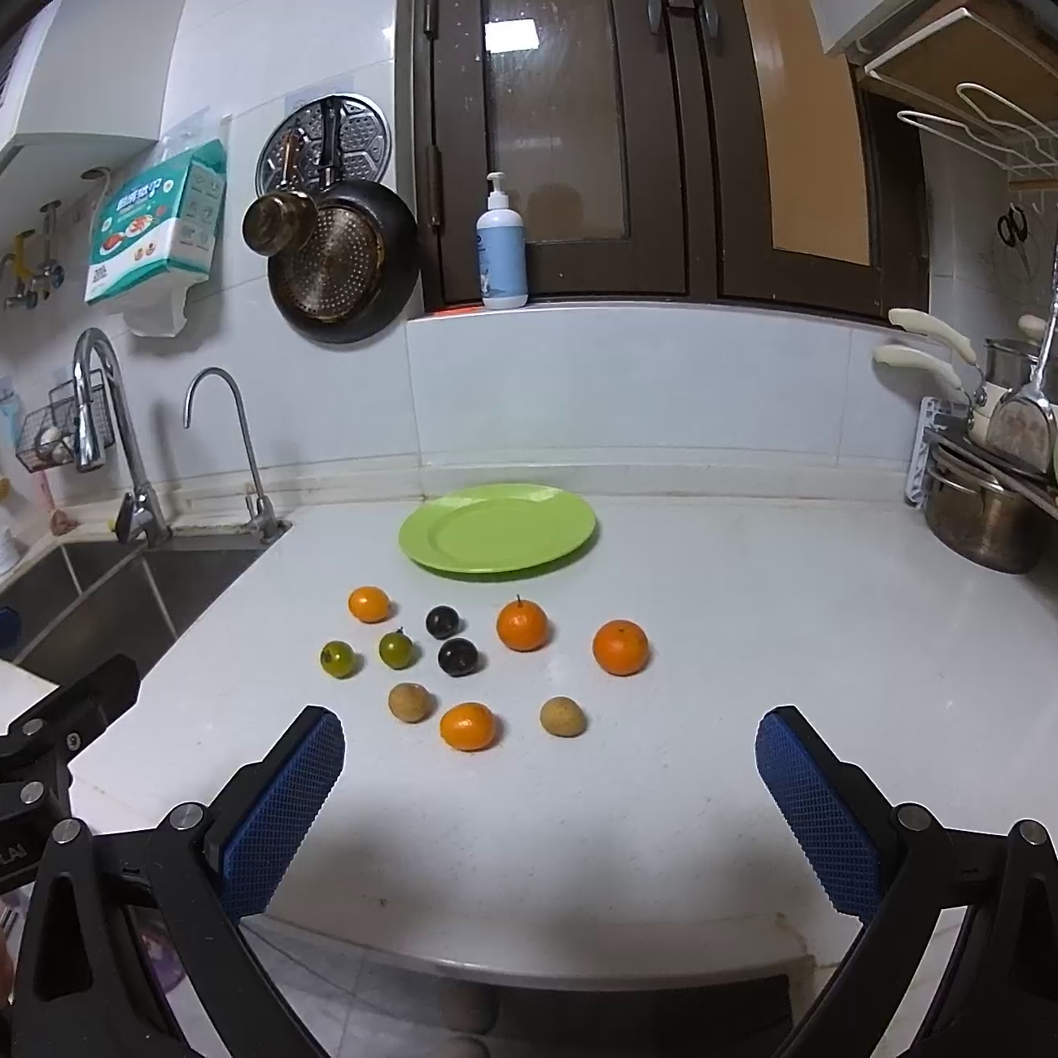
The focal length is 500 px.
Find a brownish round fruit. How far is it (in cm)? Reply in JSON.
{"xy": [563, 718], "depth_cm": 30.4}
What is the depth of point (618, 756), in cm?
29.5
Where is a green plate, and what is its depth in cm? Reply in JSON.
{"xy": [486, 526], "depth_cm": 58.2}
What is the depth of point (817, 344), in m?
0.542
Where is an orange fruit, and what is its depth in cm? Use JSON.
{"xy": [622, 648], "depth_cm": 34.9}
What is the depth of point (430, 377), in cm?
61.4
